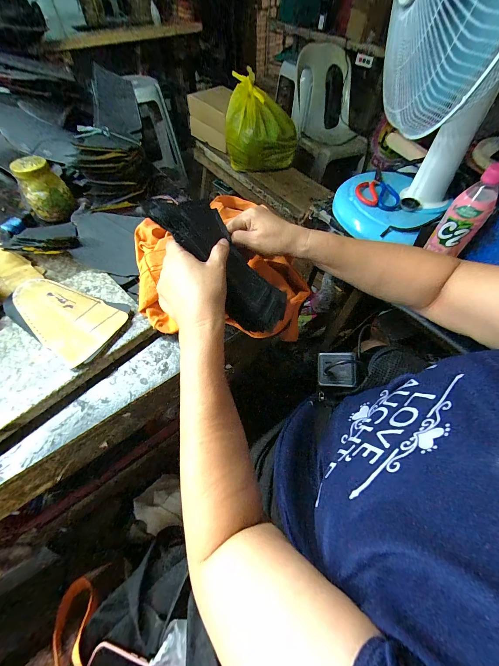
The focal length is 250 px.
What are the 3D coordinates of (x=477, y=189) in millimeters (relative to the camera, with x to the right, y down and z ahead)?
(372, -235, 416)

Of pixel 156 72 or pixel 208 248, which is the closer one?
pixel 208 248

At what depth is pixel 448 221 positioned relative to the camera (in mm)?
454

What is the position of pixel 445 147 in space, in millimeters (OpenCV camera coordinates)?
(395, -374, 513)

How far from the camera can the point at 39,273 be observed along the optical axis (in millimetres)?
391

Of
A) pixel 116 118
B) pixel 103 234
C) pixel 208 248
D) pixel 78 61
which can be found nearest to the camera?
pixel 208 248

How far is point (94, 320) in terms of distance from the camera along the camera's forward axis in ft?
1.13

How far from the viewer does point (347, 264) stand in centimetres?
35.3

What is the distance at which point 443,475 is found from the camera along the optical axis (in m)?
0.17

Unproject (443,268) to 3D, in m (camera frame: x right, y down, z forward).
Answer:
(0.253, -0.084, 0.332)

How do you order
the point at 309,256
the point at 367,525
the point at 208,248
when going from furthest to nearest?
1. the point at 309,256
2. the point at 208,248
3. the point at 367,525

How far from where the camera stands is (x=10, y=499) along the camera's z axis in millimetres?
298

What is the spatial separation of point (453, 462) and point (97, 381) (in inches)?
14.34

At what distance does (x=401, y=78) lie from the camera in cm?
41.1

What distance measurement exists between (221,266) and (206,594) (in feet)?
0.95

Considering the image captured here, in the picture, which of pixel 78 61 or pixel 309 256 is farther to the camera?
pixel 78 61

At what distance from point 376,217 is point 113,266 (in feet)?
1.85

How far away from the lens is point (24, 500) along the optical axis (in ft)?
1.02

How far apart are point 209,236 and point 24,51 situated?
0.65 meters

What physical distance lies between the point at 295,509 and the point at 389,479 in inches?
7.98

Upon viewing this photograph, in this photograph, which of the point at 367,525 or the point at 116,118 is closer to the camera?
the point at 367,525

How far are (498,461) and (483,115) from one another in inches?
24.91

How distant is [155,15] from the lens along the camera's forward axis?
5.409 feet
